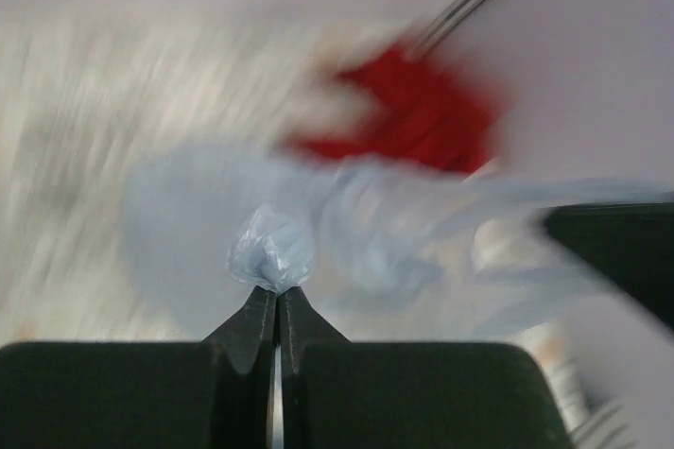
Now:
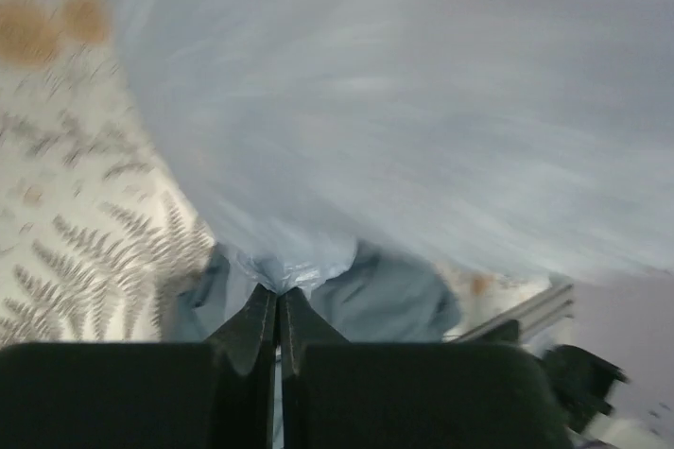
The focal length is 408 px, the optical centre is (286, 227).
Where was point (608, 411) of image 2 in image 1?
out of view
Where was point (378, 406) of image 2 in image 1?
on the gripper
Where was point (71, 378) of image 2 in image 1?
on the gripper
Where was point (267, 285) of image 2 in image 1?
on the gripper
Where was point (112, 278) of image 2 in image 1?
out of view
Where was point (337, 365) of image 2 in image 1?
on the gripper
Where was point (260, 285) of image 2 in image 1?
on the gripper
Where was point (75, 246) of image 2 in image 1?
out of view
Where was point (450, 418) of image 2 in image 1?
on the gripper
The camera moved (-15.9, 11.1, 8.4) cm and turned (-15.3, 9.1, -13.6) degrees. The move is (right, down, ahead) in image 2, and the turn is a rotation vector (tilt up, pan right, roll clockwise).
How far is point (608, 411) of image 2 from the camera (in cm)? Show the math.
Match in image 1: out of view, so can't triangulate
Depth by eye ≈ 42.5 cm
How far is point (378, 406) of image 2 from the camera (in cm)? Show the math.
Match in image 1: it moves with the camera, so can't triangulate
Depth by eye ≈ 3.1 cm
